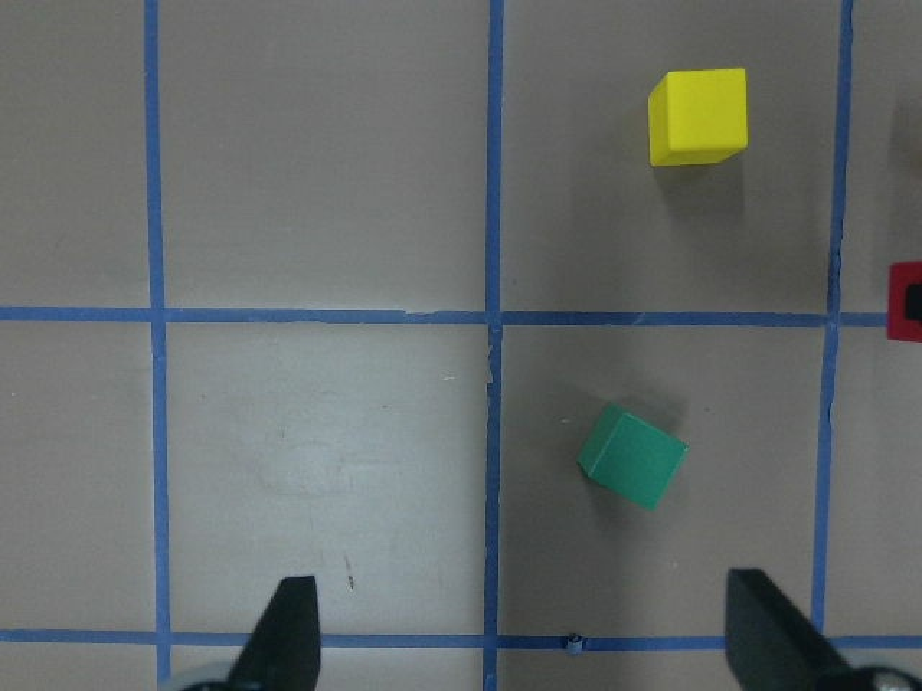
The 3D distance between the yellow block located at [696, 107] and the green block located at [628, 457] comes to 22.5 cm.
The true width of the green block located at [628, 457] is 6.1 cm.
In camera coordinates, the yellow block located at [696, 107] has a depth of 41.7 cm.
